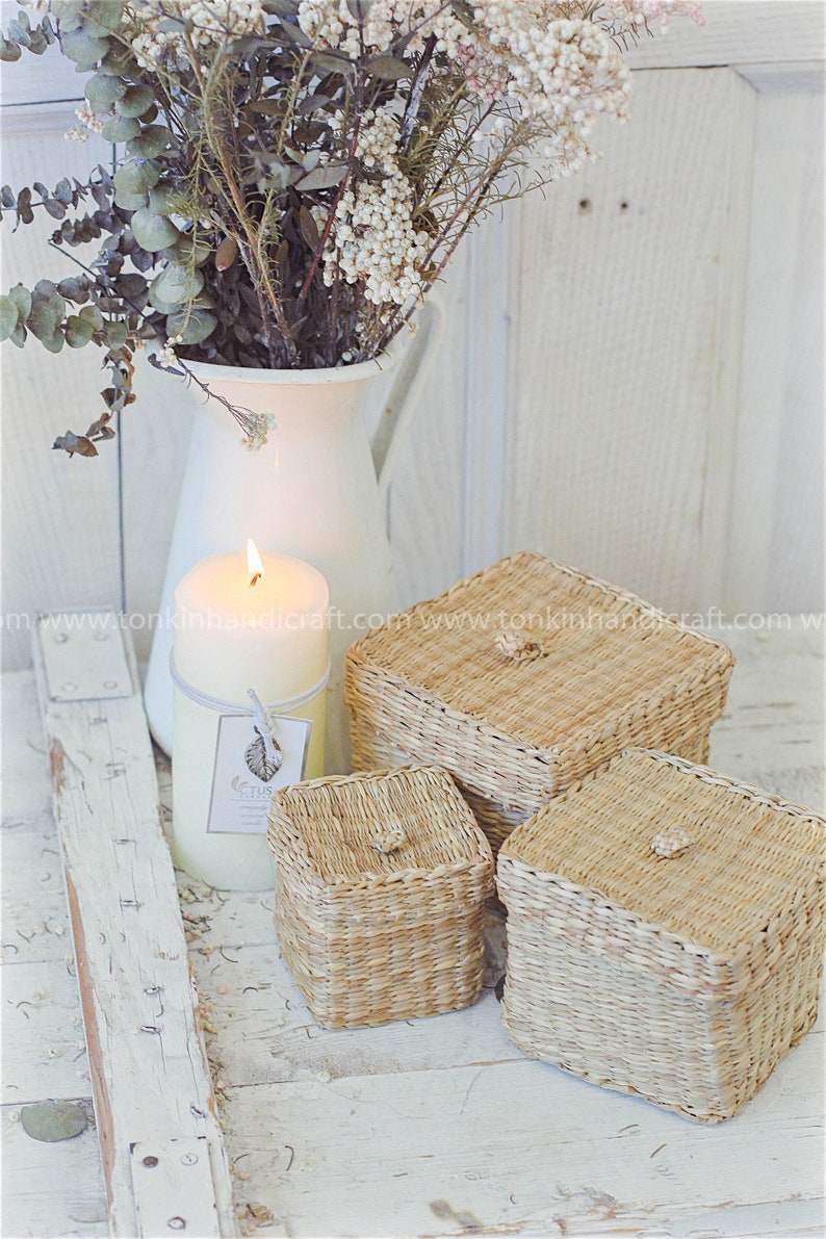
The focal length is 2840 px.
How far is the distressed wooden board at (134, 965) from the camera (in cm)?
124.8
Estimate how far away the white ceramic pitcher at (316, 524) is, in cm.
131.3
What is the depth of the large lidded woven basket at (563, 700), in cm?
129.6
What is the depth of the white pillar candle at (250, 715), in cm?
128.0
